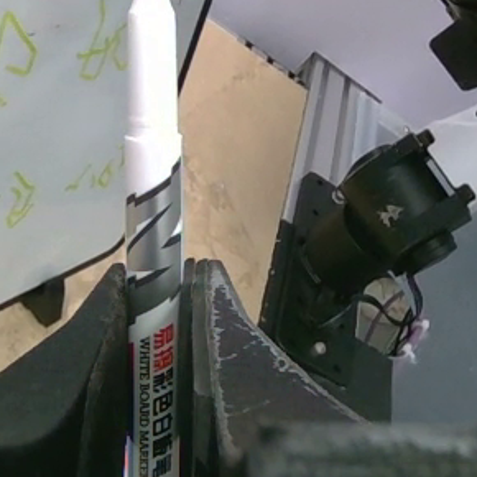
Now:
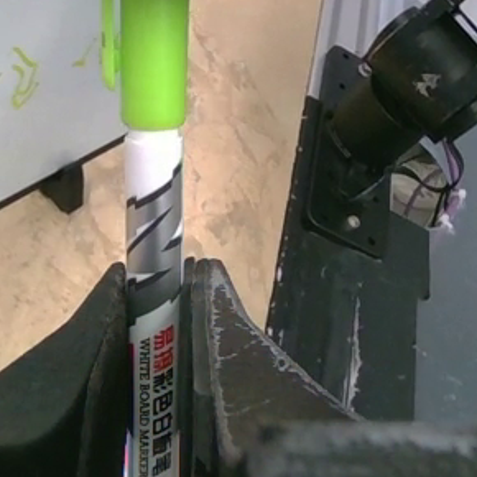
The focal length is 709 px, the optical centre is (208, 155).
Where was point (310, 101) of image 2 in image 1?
[284, 225]
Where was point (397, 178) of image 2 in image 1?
[363, 306]
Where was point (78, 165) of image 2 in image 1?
[60, 279]
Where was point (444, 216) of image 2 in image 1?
[407, 345]
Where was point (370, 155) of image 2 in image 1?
[339, 282]
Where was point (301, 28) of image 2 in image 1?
[279, 155]
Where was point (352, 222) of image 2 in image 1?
[319, 349]
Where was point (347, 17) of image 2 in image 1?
[323, 146]
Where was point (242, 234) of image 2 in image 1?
hidden
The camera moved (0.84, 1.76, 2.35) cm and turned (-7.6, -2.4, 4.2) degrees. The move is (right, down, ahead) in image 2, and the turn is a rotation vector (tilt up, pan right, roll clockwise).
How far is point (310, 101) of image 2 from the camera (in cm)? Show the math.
Match in image 1: (284, 225)
Lens distortion: small
Corrected for the turn = (284, 225) rotated by (7.6, 2.4, -4.2) degrees = (315, 124)
Shift in y = 124 - 101 = 23 px
Pixels from centre = 124 - 155 = -31 px
Depth = (focal length · move down - pixels from centre · move ahead) / shift = (709 · 1.76 - (-31) · 2.35) / 23 = (1247.84 - (-72.85)) / 23 = 1320.69 / 23 = 57.4 cm
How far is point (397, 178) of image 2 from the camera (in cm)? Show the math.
Match in image 1: (363, 306)
Lens distortion: small
Corrected for the turn = (363, 306) rotated by (7.6, 2.4, -4.2) degrees = (399, 198)
Shift in y = 198 - 178 = 20 px
Pixels from centre = 198 - 155 = 43 px
Depth = (focal length · move down - pixels from centre · move ahead) / shift = (709 · 1.76 - 43 · 2.35) / 20 = (1247.84 - 101.05) / 20 = 1146.79 / 20 = 57.3 cm
